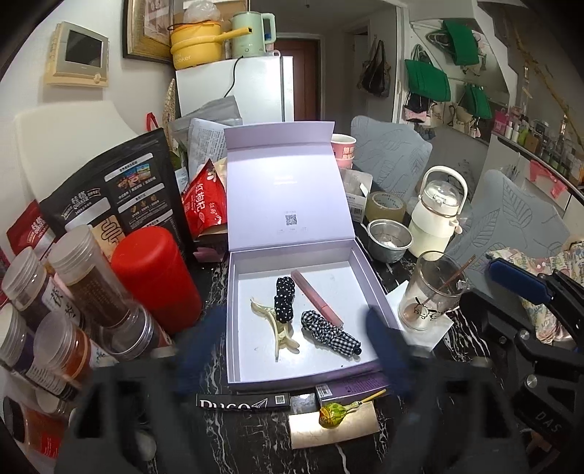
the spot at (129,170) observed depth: 25.9 cm
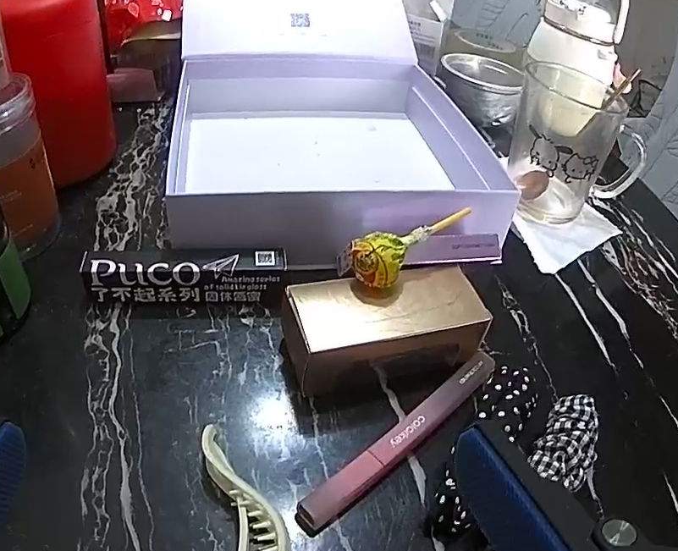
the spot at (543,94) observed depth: 33.2 cm
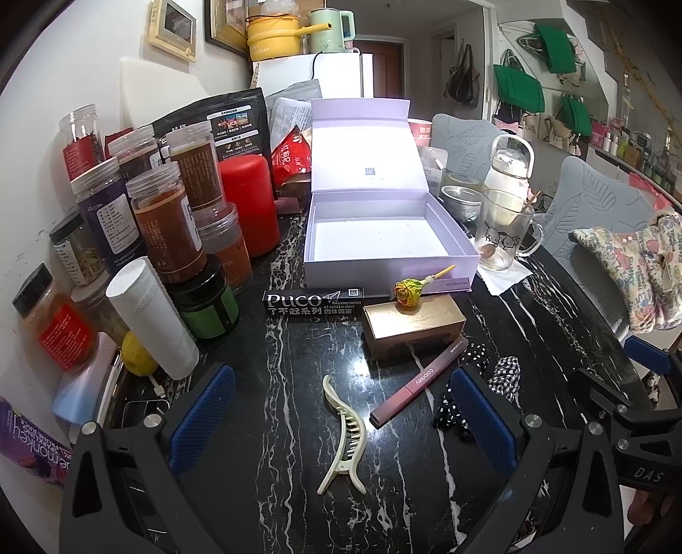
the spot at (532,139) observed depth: 148.5 cm
